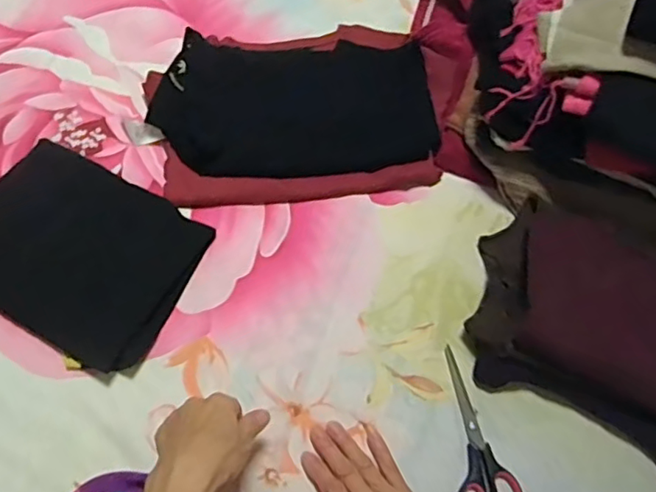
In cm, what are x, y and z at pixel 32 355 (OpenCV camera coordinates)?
(-30.7, 11.4, 56.0)

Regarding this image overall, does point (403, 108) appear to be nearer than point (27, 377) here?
No

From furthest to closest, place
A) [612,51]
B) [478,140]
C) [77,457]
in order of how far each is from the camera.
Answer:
[478,140], [612,51], [77,457]

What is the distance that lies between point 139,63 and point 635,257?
2.017 ft

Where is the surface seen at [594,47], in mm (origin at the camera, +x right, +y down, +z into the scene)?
(245, -189, 588)

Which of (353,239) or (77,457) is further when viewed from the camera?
(353,239)

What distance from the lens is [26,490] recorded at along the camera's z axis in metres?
0.51

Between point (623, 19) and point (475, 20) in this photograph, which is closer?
point (623, 19)

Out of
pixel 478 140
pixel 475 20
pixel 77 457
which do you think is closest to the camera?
pixel 77 457

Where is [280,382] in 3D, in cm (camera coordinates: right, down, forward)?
(-5.2, 13.6, 58.0)

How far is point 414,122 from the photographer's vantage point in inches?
27.57

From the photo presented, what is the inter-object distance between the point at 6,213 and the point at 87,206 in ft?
0.33

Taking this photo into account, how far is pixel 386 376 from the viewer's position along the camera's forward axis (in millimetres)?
591

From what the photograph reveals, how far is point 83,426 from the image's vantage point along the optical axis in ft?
1.77

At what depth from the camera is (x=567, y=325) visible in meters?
0.59

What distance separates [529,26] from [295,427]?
1.593ft

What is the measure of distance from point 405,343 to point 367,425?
0.298 feet

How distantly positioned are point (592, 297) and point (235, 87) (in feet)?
1.47

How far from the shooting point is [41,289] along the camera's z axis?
59.1cm

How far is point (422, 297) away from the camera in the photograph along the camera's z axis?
0.63m

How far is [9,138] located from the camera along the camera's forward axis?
2.184 ft

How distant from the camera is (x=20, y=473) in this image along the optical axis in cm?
51.2

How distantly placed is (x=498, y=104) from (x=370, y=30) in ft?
0.79
